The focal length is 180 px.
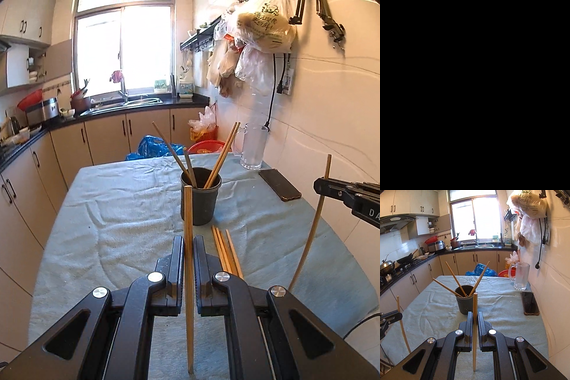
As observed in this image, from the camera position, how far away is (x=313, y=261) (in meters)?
0.295

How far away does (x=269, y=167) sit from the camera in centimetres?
62.8

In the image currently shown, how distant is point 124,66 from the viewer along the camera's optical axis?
1.547 meters

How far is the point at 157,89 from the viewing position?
1.751 metres

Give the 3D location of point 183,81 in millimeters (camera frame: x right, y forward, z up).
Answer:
(-70, 1628, 1132)

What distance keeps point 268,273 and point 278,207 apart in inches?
8.34

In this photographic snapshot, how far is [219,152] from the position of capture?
107.2cm

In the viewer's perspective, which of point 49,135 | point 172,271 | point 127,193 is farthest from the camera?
point 49,135

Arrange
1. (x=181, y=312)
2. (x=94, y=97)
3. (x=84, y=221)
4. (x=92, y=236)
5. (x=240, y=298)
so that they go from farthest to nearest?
(x=94, y=97) → (x=84, y=221) → (x=92, y=236) → (x=181, y=312) → (x=240, y=298)

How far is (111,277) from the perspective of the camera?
0.268 m

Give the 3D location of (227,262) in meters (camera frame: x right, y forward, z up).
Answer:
(0.068, 0.303, -0.131)

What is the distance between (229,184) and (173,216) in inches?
8.17

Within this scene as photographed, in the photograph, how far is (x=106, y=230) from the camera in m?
0.358

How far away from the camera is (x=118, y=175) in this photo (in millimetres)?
552

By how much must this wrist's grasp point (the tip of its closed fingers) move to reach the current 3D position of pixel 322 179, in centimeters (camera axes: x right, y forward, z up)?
(15.3, 3.7, 5.2)

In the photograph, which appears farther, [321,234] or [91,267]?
[321,234]

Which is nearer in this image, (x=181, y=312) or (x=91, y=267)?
(x=181, y=312)

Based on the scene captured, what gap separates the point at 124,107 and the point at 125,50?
2.842 feet

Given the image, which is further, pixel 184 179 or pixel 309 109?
pixel 309 109

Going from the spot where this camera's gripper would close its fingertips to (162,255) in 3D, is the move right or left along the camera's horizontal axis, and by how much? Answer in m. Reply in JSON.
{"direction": "left", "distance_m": 0.051}

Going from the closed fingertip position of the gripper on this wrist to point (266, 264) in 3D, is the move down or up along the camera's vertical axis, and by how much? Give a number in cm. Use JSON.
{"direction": "down", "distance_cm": 10.3}

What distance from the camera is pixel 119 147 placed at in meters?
1.450

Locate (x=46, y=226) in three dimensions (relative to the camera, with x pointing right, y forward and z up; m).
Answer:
(-1.099, 1.030, -0.267)

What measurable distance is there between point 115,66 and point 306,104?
1925 mm

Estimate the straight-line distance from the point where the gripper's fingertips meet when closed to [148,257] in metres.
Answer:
0.218

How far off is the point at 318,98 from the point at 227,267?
24.50 inches

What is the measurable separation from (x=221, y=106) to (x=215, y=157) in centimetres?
75.6
